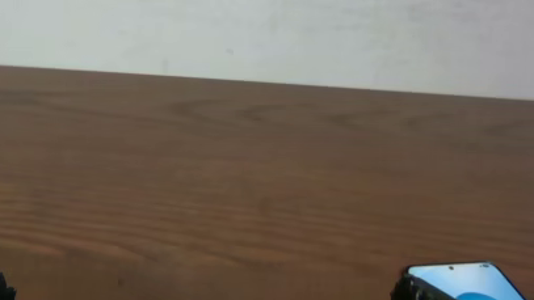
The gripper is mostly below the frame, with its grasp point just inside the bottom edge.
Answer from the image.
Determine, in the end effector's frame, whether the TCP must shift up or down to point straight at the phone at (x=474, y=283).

Shift down.

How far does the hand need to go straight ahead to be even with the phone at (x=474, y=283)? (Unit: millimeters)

Around 161 millimeters forward.

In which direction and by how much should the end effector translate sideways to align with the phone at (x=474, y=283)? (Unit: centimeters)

Roughly 19.5 centimeters right for the phone at (x=474, y=283).

